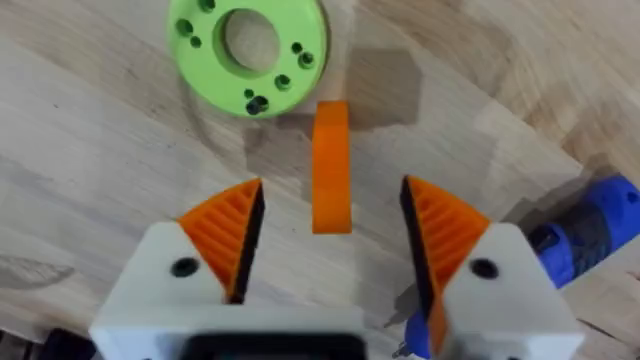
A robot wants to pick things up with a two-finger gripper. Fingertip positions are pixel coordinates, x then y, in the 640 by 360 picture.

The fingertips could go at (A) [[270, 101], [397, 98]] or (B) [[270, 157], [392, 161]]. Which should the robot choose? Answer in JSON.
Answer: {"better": "B", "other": "misses"}

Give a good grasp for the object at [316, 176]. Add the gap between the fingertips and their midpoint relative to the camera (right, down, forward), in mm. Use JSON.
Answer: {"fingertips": [[294, 170], [369, 170]], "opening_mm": 41, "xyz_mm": [4, -2, 197]}

